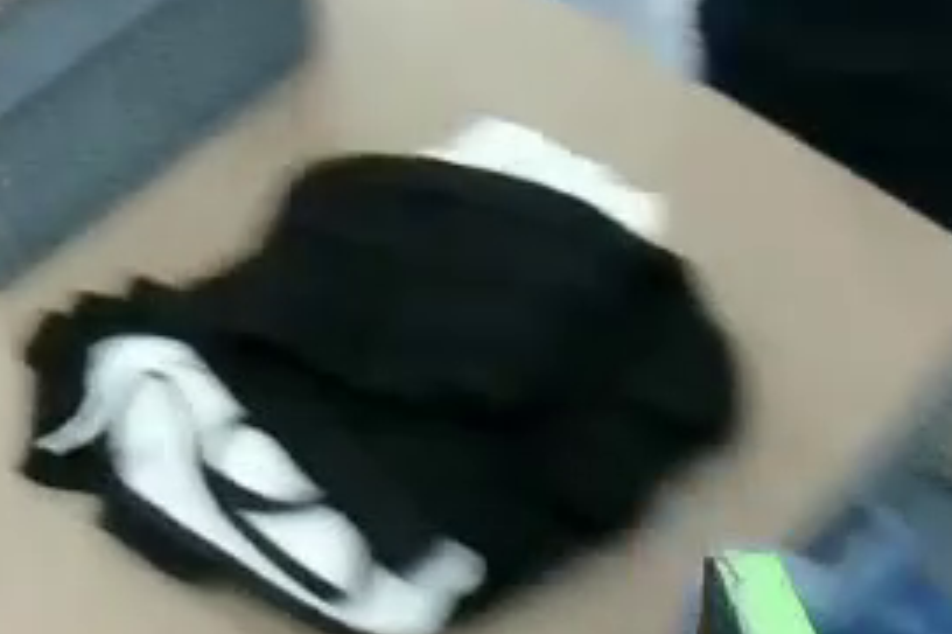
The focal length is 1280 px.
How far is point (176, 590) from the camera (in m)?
0.613
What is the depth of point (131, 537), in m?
0.612
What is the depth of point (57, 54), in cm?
83.7
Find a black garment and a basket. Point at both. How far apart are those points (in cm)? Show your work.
Black garment: pixel (491, 369), depth ≈ 52.9 cm
Basket: pixel (96, 75), depth ≈ 68.4 cm
Offset in the image plane ≈ 25.5 cm
Depth offset = 68.4 - 52.9 = 15.5 cm
Total distance = √(offset in the image plane² + depth offset²) = √(25.5² + 15.5²) = 29.8 cm
